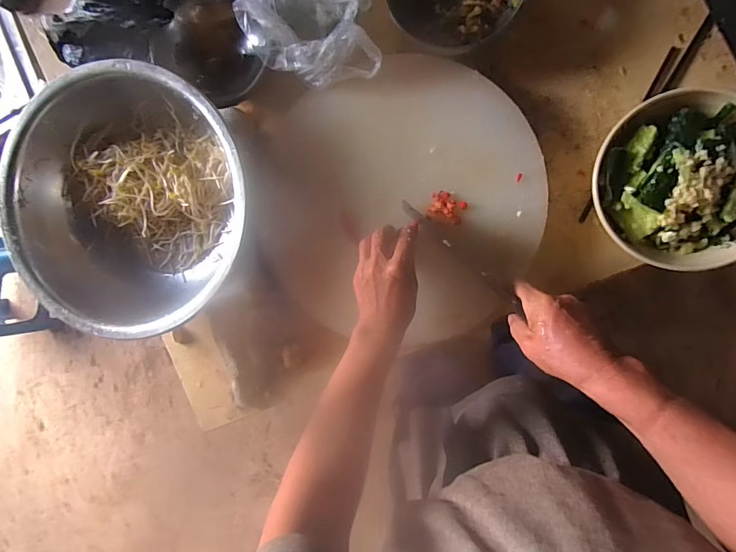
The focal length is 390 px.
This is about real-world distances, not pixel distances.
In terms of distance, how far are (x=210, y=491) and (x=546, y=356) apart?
1706 millimetres

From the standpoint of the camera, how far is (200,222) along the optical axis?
1.959 feet

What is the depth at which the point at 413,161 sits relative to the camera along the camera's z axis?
0.530 meters

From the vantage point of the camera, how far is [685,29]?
506mm

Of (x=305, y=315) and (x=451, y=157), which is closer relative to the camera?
(x=451, y=157)

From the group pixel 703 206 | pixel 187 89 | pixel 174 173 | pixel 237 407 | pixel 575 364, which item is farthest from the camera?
pixel 237 407

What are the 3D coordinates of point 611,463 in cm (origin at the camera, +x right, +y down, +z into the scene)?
(26.1, 20.0, 42.7)

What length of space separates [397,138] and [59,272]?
1.777ft

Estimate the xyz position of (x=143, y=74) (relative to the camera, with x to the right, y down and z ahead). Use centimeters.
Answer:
(-29.4, -26.5, 49.4)

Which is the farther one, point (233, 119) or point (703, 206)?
point (233, 119)

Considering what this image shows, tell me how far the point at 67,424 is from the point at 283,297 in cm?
176.5

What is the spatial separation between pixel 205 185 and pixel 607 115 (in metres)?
0.574

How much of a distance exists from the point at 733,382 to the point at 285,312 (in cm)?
145.2

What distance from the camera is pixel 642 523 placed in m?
0.309

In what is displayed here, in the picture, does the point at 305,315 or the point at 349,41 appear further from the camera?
the point at 305,315

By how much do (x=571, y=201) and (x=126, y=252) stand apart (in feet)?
2.223

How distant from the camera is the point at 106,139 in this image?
23.15 inches

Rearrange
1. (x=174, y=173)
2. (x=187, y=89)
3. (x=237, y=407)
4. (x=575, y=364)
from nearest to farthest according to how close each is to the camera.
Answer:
(x=575, y=364) → (x=187, y=89) → (x=174, y=173) → (x=237, y=407)

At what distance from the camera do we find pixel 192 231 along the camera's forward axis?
61.2 centimetres

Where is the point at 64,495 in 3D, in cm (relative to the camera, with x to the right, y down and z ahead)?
(-137.1, 98.7, 173.8)

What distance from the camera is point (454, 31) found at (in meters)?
0.504

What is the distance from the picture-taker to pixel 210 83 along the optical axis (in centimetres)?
53.9

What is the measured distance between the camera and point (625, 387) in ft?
1.164
